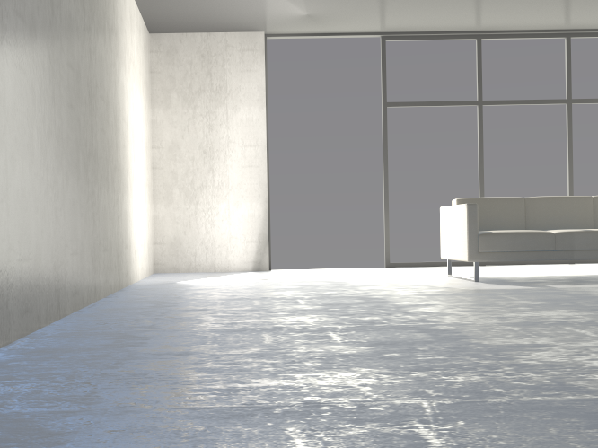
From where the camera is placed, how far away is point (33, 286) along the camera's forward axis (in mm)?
3314

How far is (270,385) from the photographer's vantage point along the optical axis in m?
2.08

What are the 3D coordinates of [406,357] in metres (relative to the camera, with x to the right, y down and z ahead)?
(0.34, 0.42, 2.52)

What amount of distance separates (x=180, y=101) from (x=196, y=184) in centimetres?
88

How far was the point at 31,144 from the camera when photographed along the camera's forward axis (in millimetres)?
3340

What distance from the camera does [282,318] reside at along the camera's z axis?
146 inches

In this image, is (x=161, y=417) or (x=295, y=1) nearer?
(x=161, y=417)

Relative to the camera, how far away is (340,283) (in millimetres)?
6170

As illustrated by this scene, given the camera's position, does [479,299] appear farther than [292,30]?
No

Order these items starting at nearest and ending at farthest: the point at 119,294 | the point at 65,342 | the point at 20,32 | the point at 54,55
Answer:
the point at 65,342
the point at 20,32
the point at 54,55
the point at 119,294

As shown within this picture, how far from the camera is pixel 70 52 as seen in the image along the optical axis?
419cm

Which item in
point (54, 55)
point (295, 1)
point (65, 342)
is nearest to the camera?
point (65, 342)

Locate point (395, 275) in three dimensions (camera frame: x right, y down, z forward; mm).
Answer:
(856, 457, 7158)

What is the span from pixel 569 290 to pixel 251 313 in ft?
7.43

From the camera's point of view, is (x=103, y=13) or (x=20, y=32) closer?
(x=20, y=32)

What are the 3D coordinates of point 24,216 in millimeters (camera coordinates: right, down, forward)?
(-1123, -30, 3198)

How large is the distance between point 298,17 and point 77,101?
3923 mm

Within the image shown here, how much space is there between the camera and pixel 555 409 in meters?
1.78

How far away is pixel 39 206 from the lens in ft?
11.3

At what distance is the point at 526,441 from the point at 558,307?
2.67 meters

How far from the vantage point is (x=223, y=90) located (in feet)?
27.2

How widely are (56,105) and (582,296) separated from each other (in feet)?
10.1

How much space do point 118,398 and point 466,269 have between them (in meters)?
6.31
